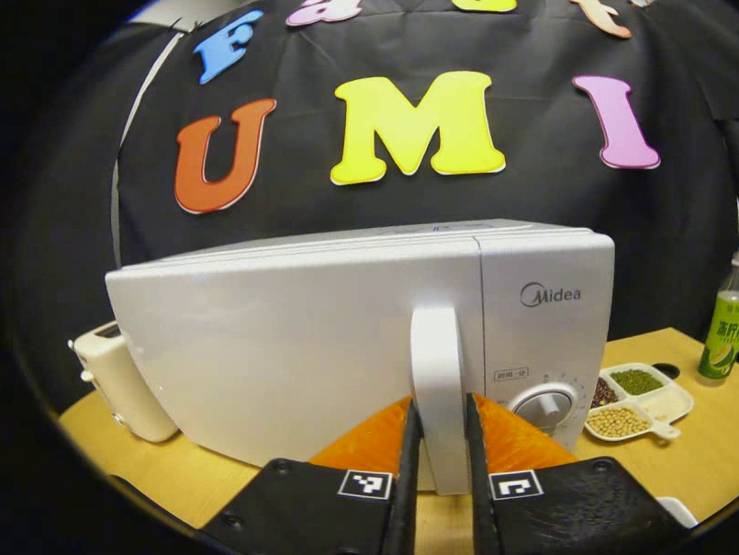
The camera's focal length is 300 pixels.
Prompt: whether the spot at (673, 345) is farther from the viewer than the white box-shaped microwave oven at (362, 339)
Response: Yes

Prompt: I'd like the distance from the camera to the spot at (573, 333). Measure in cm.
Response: 11.0 cm

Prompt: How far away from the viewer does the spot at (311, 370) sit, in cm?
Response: 14.5 cm

